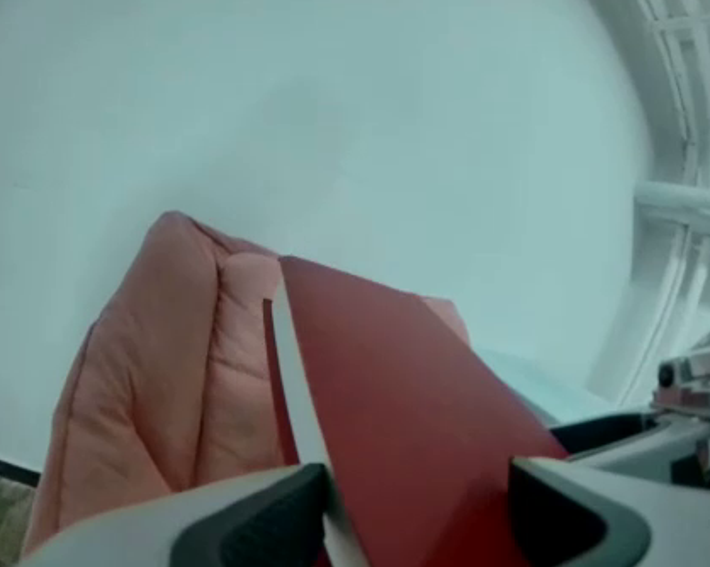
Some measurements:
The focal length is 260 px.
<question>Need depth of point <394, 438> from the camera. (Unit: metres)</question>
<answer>0.083 metres</answer>
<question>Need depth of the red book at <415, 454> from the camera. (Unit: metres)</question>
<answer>0.078 metres</answer>
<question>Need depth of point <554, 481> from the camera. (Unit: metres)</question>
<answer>0.041 metres</answer>
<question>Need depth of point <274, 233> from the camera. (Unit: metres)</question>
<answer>0.546 metres</answer>
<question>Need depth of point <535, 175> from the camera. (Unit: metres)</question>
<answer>0.745 metres</answer>
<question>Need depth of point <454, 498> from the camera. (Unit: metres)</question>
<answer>0.062 metres</answer>
